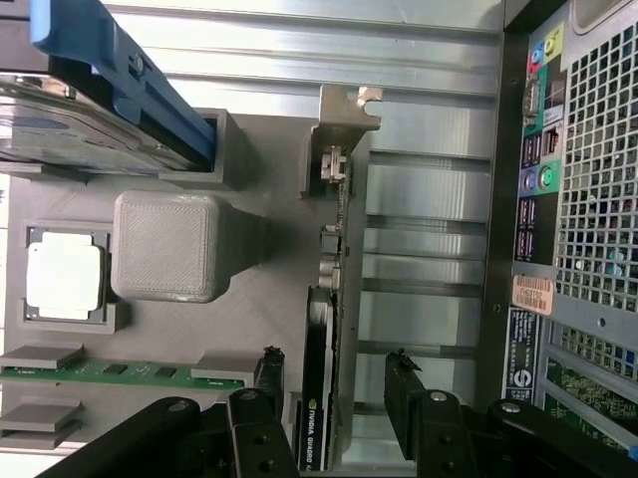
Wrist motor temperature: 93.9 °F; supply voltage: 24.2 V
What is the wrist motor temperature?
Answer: The wrist motor temperature is 93.9 °F.
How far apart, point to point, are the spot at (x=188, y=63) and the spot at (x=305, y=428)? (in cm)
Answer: I get 22.1 cm.
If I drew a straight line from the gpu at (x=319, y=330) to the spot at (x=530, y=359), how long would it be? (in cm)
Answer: About 14.5 cm, straight-line.
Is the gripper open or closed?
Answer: The gripper is open, with a gap between its two fingers.
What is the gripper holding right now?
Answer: It doesn't appear to be holding anything, though a graphics card stands close to its left finger.
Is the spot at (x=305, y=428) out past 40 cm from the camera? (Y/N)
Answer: N
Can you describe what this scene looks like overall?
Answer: A grey fixture holding computer parts sits on a ribbed metal surface, with a graphics card, a green circuit board strip, a processor and a drive with a blue part. On the right is a computer case with colourful ports and a metal mesh panel. Two black gripper fingers reach in from the bottom.
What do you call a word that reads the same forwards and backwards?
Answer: A palindrome
